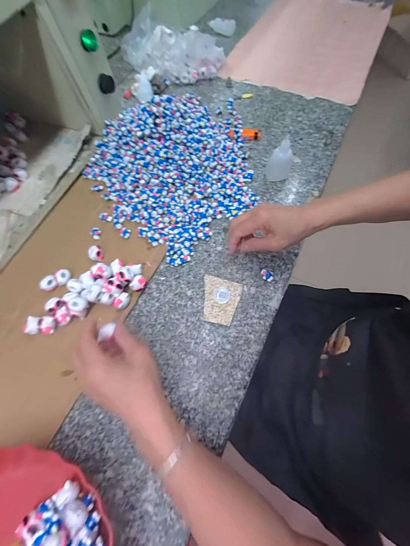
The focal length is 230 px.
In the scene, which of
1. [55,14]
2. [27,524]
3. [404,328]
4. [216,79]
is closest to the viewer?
[404,328]

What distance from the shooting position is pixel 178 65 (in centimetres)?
60.7

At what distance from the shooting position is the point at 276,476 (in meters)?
0.352

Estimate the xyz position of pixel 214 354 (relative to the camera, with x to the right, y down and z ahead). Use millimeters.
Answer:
(13, 119, 339)

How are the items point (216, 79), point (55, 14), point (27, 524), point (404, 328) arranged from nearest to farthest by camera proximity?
point (404, 328)
point (27, 524)
point (55, 14)
point (216, 79)

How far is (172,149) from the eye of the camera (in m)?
0.444

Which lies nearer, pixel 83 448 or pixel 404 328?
pixel 404 328

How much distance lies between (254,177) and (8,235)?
47.3cm

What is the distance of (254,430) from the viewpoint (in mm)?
384

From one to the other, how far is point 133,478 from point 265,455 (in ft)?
0.663

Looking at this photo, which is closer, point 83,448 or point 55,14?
point 83,448

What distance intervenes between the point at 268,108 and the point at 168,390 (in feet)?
2.101

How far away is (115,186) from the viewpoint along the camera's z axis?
0.457 m

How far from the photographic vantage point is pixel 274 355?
1.408ft

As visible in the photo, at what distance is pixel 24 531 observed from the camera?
24.8 cm

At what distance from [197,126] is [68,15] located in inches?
10.02

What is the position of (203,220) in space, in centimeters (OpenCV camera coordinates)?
(-0.3, -9.3, 41.2)

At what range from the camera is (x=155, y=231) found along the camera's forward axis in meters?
0.399

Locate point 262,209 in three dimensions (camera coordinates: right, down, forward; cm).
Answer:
(8.0, -8.8, 32.1)

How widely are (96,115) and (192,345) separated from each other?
0.498m

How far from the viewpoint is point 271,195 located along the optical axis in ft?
1.478

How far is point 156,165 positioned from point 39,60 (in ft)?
0.836

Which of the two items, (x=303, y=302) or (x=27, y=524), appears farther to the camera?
(x=303, y=302)
